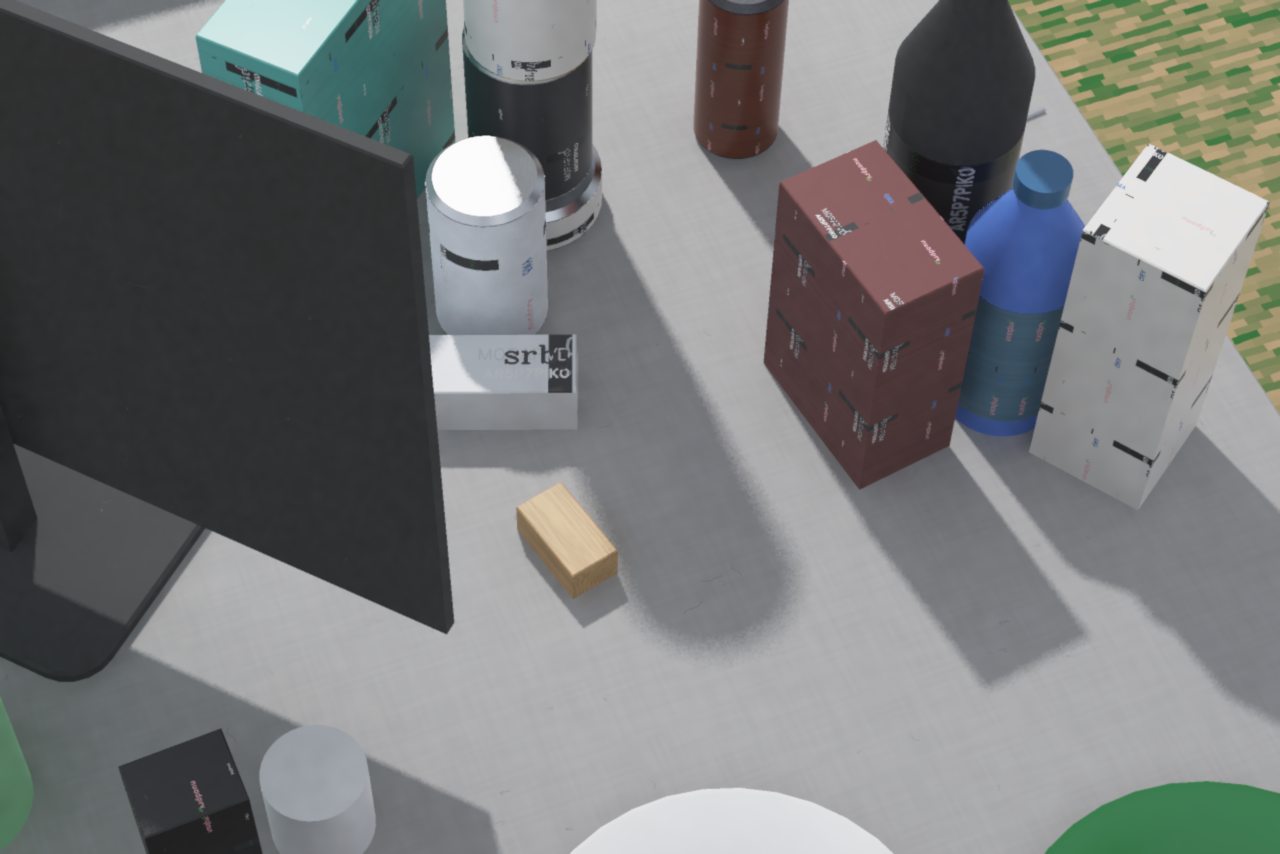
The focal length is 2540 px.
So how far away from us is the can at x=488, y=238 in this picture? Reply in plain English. The distance from the camera to the can at x=488, y=238 is 140 centimeters.
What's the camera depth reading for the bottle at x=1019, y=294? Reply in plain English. The z-distance from the camera to the bottle at x=1019, y=294 is 135 centimeters.
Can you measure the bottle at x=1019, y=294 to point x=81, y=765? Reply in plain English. In the real scene, the bottle at x=1019, y=294 and point x=81, y=765 are separated by 55 centimeters, point to point.
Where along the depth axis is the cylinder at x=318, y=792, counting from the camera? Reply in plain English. Relative to the camera, the cylinder at x=318, y=792 sits at a depth of 125 centimeters.
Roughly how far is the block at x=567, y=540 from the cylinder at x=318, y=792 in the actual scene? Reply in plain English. The distance from the block at x=567, y=540 to the cylinder at x=318, y=792 is 21 centimeters.
